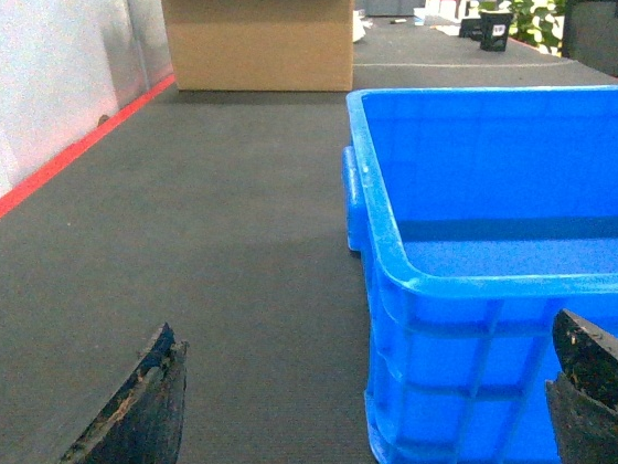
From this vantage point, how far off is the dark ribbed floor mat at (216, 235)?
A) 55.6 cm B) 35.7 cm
A) 55.6 cm
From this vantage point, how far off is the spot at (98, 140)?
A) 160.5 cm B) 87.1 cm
B) 87.1 cm
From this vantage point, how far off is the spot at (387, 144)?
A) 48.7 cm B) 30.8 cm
A) 48.7 cm
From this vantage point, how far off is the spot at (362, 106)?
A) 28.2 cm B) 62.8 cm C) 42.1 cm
C) 42.1 cm
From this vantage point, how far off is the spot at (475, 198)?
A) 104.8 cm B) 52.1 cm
B) 52.1 cm
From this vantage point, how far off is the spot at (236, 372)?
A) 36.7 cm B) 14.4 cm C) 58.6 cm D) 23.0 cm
A) 36.7 cm
